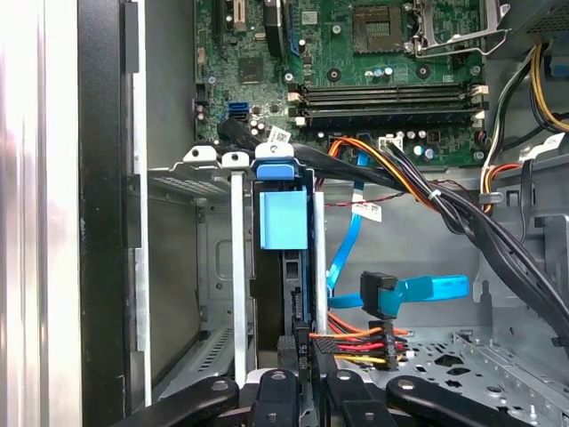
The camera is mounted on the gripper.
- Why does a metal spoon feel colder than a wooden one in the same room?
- Metal conducts heat away from your hand faster than wood does, so it feels colder even at the same temperature.
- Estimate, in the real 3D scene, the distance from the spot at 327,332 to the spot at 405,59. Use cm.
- 24.4 cm
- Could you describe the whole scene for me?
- An open metal computer case is seen from above, with a green motherboard at the top and black, orange, yellow and blue cables running through the middle. A light blue plastic piece sits near the center between metal rails, and a perforated metal panel is at the lower right. Black gripper parts reach in from the bottom of the view.
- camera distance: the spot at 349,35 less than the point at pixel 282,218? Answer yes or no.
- no
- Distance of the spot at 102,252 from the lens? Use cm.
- 14.5 cm
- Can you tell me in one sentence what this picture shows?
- It shows the inside of an open computer case, with a green circuit board, bundles of cables and a black gripper reaching in from the bottom edge.
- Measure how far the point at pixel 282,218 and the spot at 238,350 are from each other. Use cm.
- 6.4 cm
